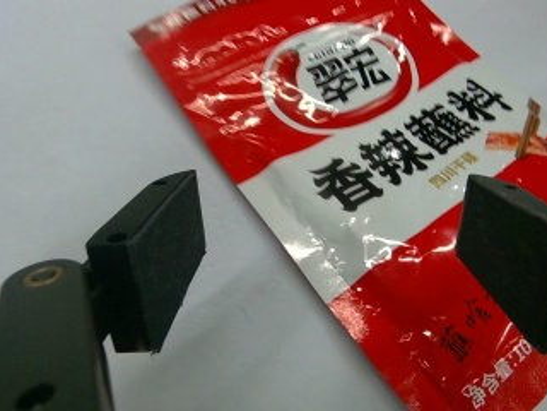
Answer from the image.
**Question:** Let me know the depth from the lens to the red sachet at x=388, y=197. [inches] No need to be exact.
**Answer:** 6 inches.

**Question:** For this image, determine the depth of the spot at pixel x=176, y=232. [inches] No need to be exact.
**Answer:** Roughly 4 inches.

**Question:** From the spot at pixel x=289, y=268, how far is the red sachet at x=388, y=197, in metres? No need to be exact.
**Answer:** About 0.05 metres, straight-line.

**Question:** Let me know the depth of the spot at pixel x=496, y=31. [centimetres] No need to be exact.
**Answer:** 21 centimetres.

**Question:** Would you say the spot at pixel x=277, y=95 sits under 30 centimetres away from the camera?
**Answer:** yes

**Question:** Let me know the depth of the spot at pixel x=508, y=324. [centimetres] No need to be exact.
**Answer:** 11 centimetres from the camera.

